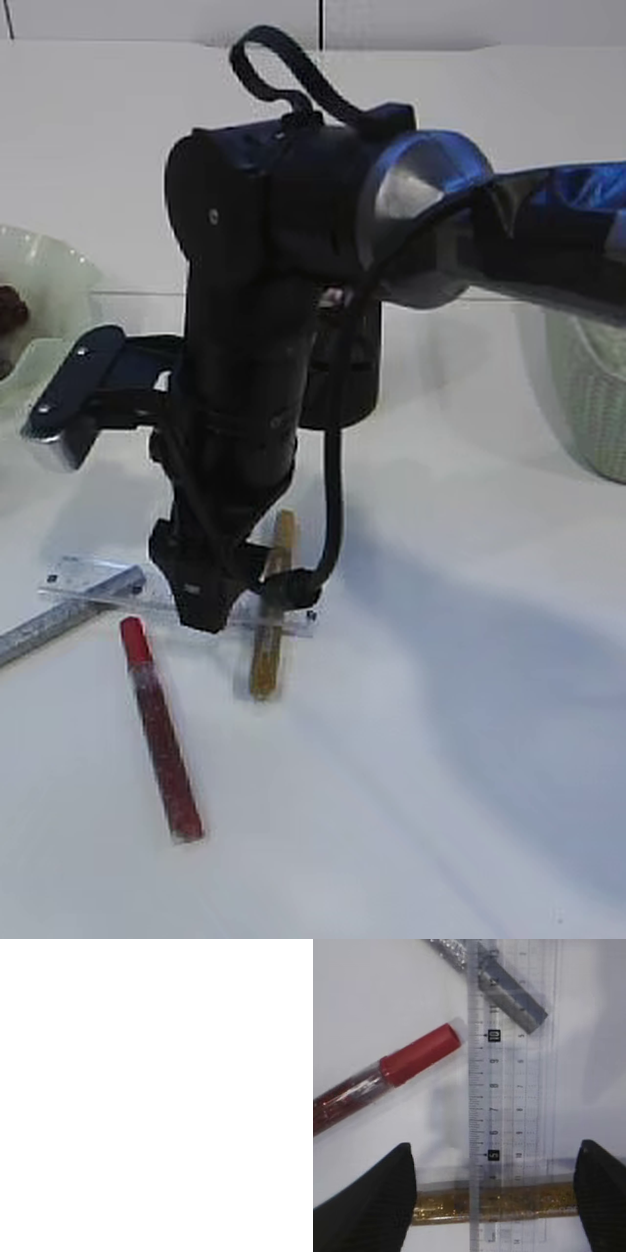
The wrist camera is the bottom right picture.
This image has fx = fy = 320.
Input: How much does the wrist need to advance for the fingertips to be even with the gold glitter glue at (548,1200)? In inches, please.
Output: Still 0.3 in.
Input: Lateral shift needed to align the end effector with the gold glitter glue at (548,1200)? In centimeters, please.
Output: Estimate: 2.4 cm right.
